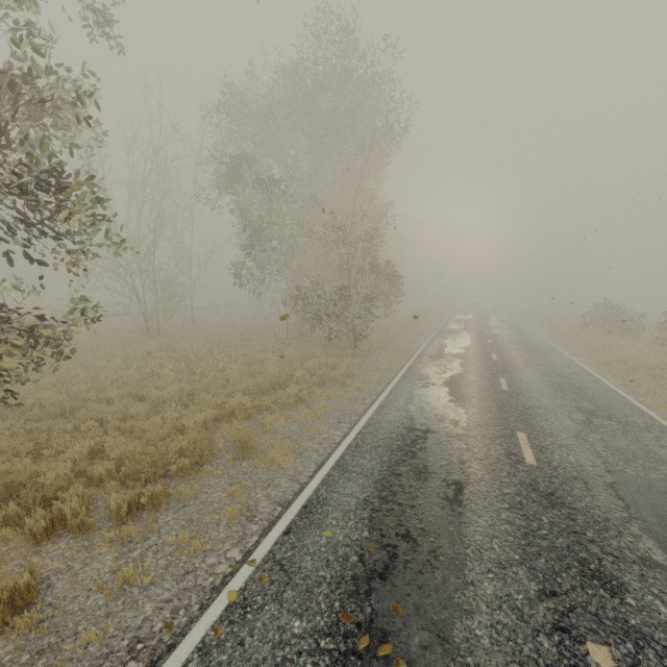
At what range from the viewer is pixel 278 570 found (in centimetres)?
404

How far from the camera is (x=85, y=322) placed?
756cm

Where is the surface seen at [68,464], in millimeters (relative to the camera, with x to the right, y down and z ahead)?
(-4815, 2375, 6055)

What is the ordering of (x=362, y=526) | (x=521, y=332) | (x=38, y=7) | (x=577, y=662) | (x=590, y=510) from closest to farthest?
(x=577, y=662)
(x=362, y=526)
(x=590, y=510)
(x=38, y=7)
(x=521, y=332)

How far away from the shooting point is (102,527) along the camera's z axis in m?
4.98

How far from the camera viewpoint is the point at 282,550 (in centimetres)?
435

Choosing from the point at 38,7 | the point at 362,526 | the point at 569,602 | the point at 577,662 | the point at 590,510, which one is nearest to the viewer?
the point at 577,662

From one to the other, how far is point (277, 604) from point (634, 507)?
5.47 metres

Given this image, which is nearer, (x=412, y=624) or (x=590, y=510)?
(x=412, y=624)

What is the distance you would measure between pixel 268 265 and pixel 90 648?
21379 mm

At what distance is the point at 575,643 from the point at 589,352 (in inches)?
782

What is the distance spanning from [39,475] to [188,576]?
4.44 m

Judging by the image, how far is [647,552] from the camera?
13.9 feet

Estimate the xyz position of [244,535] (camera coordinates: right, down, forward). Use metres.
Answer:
(-1.29, 2.92, 4.83)

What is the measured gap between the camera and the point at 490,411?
356 inches

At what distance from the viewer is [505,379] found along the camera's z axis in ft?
39.6

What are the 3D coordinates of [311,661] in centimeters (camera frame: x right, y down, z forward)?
(-20, 298, 303)

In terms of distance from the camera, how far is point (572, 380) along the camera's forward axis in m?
12.3

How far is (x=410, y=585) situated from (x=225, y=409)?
22.1 ft

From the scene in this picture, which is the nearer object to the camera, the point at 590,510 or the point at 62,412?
the point at 590,510

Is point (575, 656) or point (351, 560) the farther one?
point (351, 560)

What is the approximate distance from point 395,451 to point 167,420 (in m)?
5.84

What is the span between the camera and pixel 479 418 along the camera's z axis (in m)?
8.53
